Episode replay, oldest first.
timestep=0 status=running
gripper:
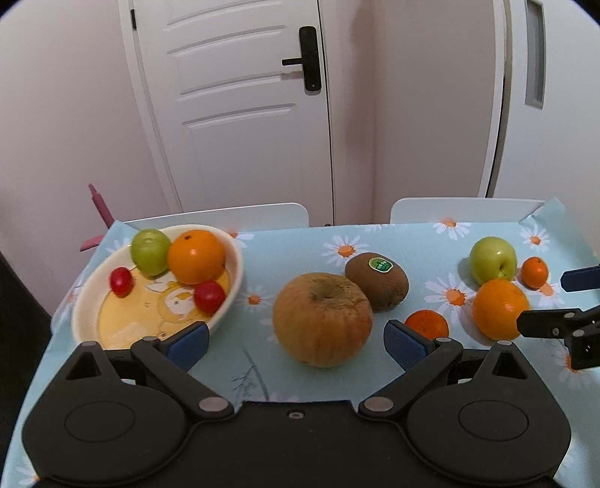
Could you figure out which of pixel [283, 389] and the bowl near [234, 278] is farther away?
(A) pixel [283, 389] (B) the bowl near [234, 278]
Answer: B
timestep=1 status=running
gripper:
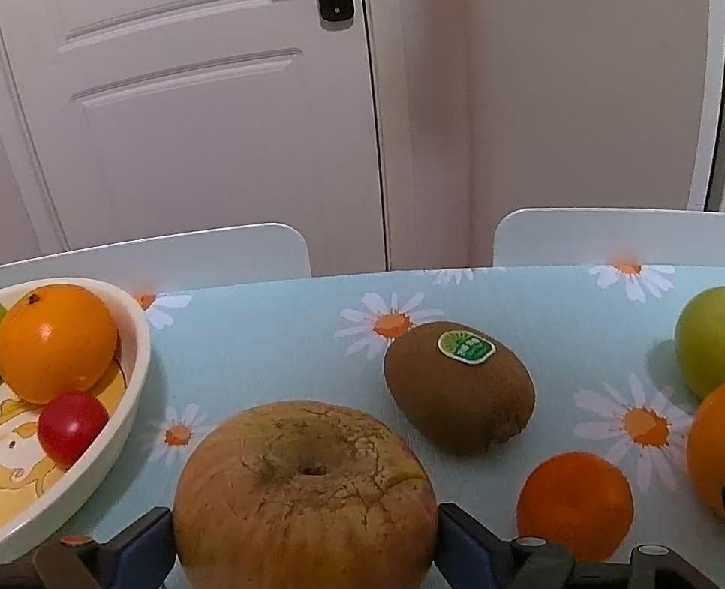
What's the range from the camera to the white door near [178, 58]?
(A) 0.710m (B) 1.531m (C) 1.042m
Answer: C
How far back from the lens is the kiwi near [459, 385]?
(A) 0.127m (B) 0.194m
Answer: B
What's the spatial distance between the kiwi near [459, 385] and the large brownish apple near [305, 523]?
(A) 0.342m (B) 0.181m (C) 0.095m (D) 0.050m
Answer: C
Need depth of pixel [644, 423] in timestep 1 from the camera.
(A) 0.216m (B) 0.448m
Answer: A
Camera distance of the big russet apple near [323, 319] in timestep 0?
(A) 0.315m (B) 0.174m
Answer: B
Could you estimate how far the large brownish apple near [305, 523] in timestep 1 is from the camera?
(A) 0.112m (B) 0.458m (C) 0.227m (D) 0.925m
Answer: A
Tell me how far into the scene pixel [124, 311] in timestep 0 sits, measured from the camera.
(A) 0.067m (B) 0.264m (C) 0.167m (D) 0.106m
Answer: B
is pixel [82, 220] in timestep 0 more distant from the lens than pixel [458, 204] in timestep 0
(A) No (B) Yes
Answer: B
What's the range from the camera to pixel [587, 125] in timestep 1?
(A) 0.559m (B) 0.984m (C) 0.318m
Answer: A
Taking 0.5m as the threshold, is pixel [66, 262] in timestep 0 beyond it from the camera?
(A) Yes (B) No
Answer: A
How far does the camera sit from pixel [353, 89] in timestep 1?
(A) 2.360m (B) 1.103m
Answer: B
